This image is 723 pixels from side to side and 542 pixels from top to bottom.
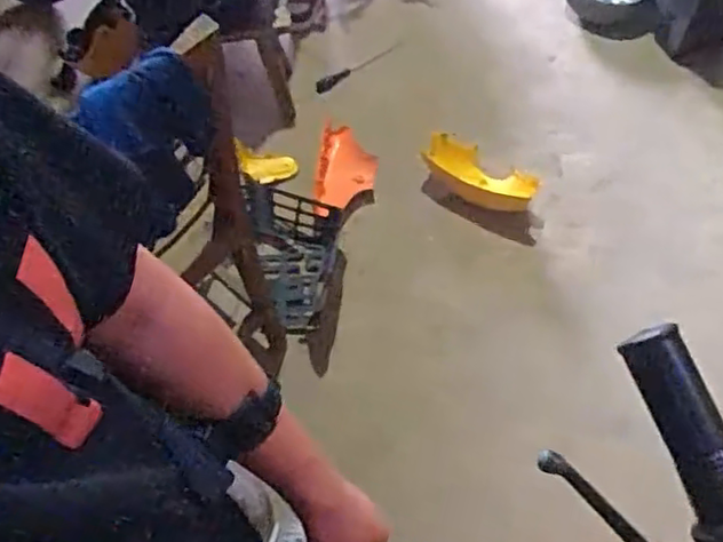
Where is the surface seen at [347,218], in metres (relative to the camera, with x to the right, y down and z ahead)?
(-0.036, -0.131, 1.833)

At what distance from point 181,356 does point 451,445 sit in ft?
3.640

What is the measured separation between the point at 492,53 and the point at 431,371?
1.029m

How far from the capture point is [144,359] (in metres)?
0.505

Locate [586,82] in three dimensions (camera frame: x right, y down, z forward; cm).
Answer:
(63.1, -52.8, 203.8)

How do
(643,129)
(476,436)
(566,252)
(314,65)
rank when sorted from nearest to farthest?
1. (476,436)
2. (566,252)
3. (643,129)
4. (314,65)

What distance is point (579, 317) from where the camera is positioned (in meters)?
1.643

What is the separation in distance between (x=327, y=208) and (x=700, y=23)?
118.0 cm

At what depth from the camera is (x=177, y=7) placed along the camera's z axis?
1883 mm

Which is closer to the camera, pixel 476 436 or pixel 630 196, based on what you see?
pixel 476 436

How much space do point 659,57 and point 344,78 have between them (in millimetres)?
898

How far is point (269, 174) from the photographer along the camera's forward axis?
1923mm

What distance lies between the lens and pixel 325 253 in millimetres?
1794

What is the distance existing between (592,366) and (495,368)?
0.660ft

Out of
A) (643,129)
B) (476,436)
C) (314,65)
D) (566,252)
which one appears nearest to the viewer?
(476,436)

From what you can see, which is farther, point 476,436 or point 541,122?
point 541,122

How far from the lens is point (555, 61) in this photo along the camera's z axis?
2085 millimetres

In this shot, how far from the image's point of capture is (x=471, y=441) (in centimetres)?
152.2

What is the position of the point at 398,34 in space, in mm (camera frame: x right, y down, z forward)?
(112, -711, 2187)

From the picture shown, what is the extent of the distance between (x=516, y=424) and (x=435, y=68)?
109.5cm

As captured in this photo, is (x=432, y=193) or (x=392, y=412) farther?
(x=432, y=193)

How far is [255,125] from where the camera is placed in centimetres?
194.4

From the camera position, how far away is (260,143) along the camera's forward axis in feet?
6.400
